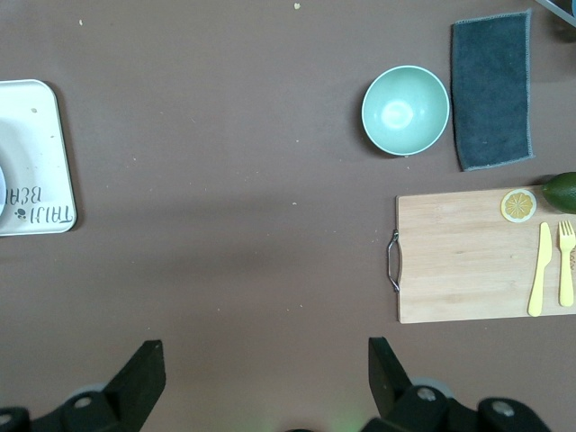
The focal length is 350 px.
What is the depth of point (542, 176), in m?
0.59
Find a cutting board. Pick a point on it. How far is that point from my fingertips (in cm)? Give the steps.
Where the fingertips would meet: pixel (267, 344), depth ~ 16.4 cm
Cutting board: pixel (469, 260), depth ~ 61.3 cm
Forward = object depth - fingertip depth = 61.3 - 16.4 = 44.9 cm
Right of the fingertips ~ 32.8 cm
Down from the fingertips ~ 1.7 cm
Distance = sqrt(forward**2 + right**2 + down**2) = sqrt(44.9**2 + 32.8**2 + 1.7**2) = 55.6 cm
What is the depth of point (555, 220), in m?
0.59
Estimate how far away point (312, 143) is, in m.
0.60
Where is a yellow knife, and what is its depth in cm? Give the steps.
Position in the image: (544, 247)
Opposite edges: (534, 316), (548, 226)
Span in the image = sqrt((548 - 534)**2 + (316 - 226)**2) = 91 px
Real span ~ 16.5 cm
Distance = focal length * real span / span in the image = 350 * 16.5 / 91 = 63.5 cm
